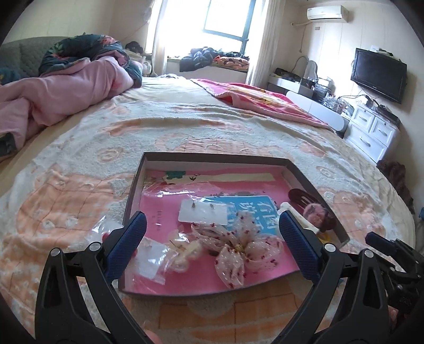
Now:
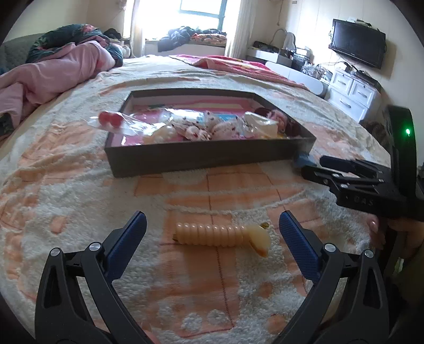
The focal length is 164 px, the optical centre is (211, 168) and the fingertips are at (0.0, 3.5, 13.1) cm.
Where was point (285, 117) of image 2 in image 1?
[323, 213]
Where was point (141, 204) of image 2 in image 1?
[167, 336]
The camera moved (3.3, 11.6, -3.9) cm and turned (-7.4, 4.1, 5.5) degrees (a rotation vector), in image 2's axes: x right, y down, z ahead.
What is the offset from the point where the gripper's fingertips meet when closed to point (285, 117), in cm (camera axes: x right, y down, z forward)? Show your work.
In image 1: (323, 213)
Lens distortion: too large to triangulate
Depth by eye ≈ 25.7 cm
Right of the camera ≈ 12.9 cm
Down from the camera ≈ -9.1 cm
Offset = (right, down, depth) - fingertips = (12.9, -9.1, 25.7) - (0.0, 3.5, 13.1) = (12.9, -12.6, 12.6) cm
Between the fingers? no
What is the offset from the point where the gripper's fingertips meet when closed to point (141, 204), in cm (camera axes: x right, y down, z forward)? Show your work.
In image 1: (167, 336)
Lens distortion: too large to triangulate
Depth by eye ≈ 14.1 cm
Right of the camera ≈ -6.5 cm
Down from the camera ≈ 3.4 cm
Offset = (right, down, depth) - fingertips = (-6.5, 3.4, 14.1) - (0.0, 3.5, 13.1) = (-6.5, -0.1, 1.0) cm
Between the fingers? no
